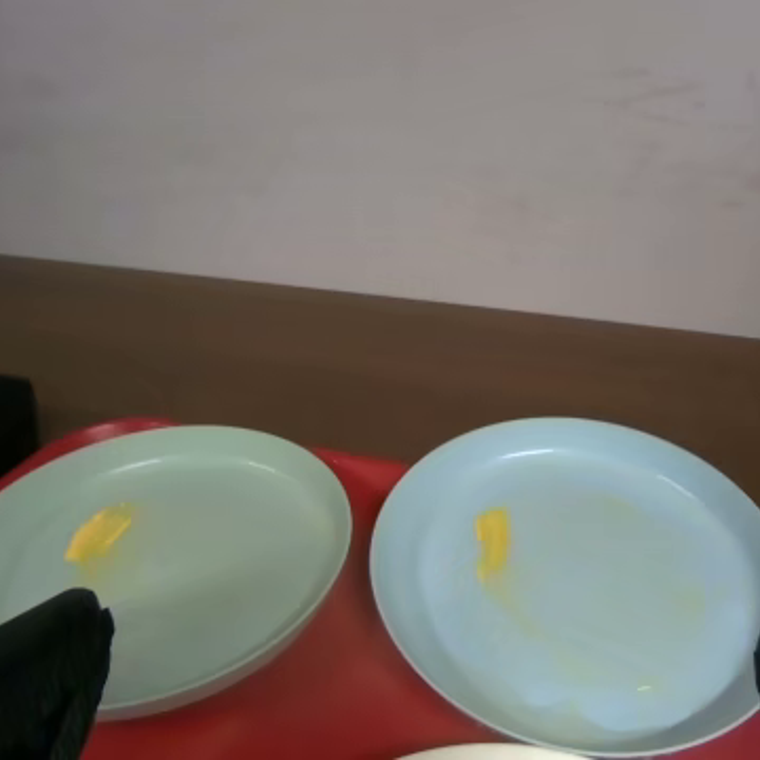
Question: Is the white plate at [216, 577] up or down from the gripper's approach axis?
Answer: In the gripper frame, pointing straight at the white plate at [216, 577] requires the gripper to move down.

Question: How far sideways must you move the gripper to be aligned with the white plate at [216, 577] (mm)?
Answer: The lateral offset of the white plate at [216, 577] from the gripper fingertips is 103 millimetres to the left.

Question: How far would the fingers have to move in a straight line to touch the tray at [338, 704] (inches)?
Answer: Straight-line range from the fingertips to the tray at [338, 704]: 8.0 inches.

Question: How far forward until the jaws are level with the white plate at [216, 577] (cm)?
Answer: In the gripper's forward direction, the gap from the tips to the white plate at [216, 577] measures 18.6 centimetres.

